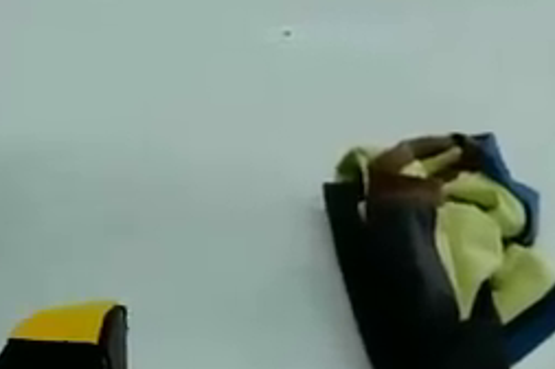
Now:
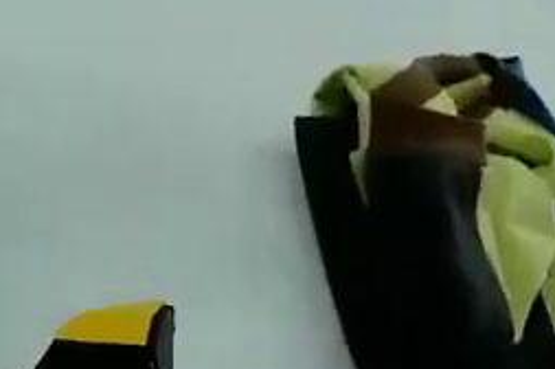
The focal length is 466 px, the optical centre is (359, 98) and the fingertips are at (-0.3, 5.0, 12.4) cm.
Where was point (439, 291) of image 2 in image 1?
[409, 284]
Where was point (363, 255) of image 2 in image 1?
[367, 273]
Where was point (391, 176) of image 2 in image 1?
[379, 215]
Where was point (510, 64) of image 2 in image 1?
[482, 140]
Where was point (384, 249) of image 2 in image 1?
[376, 261]
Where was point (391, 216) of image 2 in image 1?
[379, 242]
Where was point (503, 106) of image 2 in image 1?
[470, 170]
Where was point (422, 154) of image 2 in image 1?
[393, 201]
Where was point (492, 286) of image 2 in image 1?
[444, 285]
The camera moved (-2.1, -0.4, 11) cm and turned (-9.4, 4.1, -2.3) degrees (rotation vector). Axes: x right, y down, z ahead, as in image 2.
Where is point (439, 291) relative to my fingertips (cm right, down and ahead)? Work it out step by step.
Match in image 1: (409, 284)
Lens distortion: large, but it has little effect on this depth
With the camera's turn undone = (409, 284) rotated by (9.4, -4.1, 2.3) degrees = (368, 201)
Parallax in y = 201 - 291 = -90 px
Pixels from centre = 201 - 98 = 103 px
Depth = (focal length * move down - pixels from centre * move ahead) / parallax = (466 * (-0.4) - 103 * 11) / (-90) = (-186.4 - 1133) / (-90) = -1319.4 / (-90) = 14.7 cm
Right of the camera ~ 2.7 cm
Down from the camera ~ 6.5 cm
Offset = (right, down, depth) - fingertips = (2.7, 6.5, 14.7) - (-0.3, 5.0, 12.4) = (3.0, 1.5, 2.3) cm
Would closing now pinch that exact spot? no
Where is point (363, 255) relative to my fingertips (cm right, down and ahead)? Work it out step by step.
Match in image 1: (367, 273)
Lens distortion: too large to triangulate
Depth ~ 19.2 cm
Right of the camera ~ 0.2 cm
Down from the camera ~ 6.7 cm
Offset = (right, down, depth) - fingertips = (0.2, 6.7, 19.2) - (-0.3, 5.0, 12.4) = (0.5, 1.7, 6.8) cm
Would closing now pinch that exact spot? no
